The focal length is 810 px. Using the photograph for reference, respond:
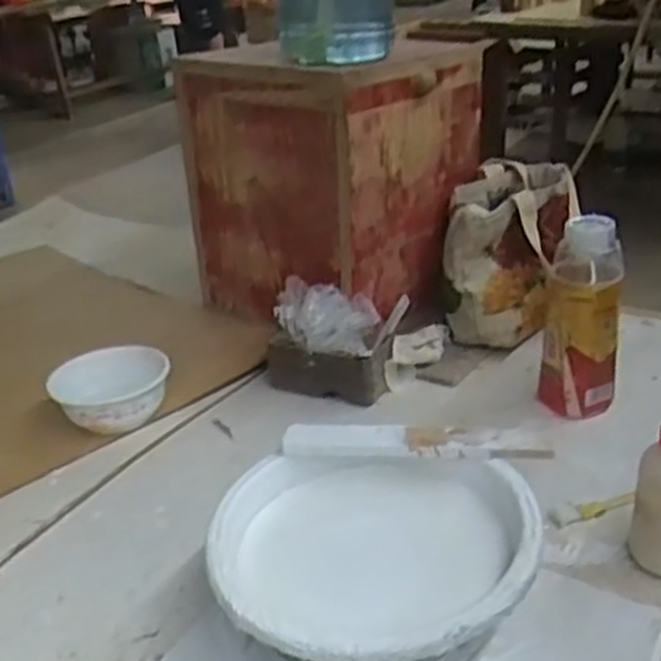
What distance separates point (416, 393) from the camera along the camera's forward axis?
0.857 meters

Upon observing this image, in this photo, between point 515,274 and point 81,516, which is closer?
point 81,516

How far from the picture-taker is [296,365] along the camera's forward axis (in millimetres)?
857

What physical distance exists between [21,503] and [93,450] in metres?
0.091

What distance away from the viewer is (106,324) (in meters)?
1.037

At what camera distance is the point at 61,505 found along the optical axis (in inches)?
27.67

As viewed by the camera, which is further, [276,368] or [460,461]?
[276,368]

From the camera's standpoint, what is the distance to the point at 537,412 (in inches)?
31.60

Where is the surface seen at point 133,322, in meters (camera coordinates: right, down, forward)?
(-0.247, -0.009, 1.038)

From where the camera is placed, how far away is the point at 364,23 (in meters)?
0.826

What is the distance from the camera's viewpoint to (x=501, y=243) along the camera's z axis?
0.904m

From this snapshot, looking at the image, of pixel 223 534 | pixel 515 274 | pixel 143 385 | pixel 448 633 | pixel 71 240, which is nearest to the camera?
pixel 448 633

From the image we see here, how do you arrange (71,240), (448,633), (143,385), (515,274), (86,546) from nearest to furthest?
(448,633) → (86,546) → (143,385) → (515,274) → (71,240)

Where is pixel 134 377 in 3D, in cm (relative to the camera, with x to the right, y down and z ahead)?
(-19.4, 4.7, 81.1)

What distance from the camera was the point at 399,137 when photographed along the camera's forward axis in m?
0.878

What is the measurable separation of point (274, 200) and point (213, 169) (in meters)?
0.095

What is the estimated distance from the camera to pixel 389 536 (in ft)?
1.933

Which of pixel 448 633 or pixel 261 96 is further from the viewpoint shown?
pixel 261 96

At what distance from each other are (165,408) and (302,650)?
1.398 feet

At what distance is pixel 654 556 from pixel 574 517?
81mm

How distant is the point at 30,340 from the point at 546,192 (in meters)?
0.636

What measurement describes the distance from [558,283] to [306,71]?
31.9cm

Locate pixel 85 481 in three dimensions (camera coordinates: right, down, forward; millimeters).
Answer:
(-223, 138, 737)
